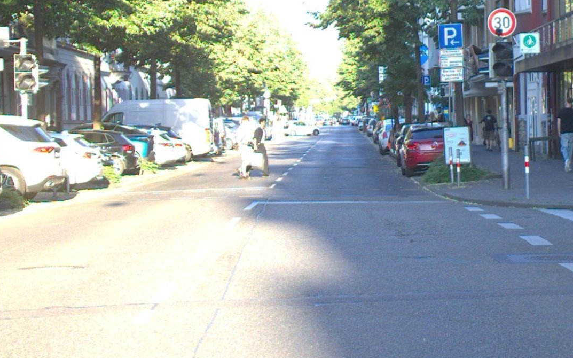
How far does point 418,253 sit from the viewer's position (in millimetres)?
20114

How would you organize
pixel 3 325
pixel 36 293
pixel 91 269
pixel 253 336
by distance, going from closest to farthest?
pixel 253 336
pixel 3 325
pixel 36 293
pixel 91 269

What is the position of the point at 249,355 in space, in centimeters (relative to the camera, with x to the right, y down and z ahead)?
(-24, 111, 1167)

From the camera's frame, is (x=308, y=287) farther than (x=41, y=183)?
No

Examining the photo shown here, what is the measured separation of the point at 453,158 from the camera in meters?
46.5

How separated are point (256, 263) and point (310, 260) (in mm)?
585

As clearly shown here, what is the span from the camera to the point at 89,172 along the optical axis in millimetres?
44098

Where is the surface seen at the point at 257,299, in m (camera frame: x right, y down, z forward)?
(-0.25, 1.00, 15.28)

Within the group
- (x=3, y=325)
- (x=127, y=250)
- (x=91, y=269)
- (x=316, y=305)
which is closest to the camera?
(x=3, y=325)

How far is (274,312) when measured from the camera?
46.7 ft

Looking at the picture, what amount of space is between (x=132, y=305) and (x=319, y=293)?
66.7 inches

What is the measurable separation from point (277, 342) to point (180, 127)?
52.3 meters

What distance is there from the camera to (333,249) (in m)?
20.6

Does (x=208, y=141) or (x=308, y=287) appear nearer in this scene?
(x=308, y=287)

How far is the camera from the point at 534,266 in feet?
59.6

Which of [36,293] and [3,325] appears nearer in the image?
[3,325]

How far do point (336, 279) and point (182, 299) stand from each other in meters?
2.12

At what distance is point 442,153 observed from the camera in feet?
170

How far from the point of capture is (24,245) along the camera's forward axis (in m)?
22.4

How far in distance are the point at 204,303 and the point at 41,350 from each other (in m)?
2.94

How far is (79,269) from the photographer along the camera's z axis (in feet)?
60.0

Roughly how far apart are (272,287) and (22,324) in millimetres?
3267

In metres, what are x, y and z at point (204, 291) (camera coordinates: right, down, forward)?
(-0.71, 0.96, 15.77)
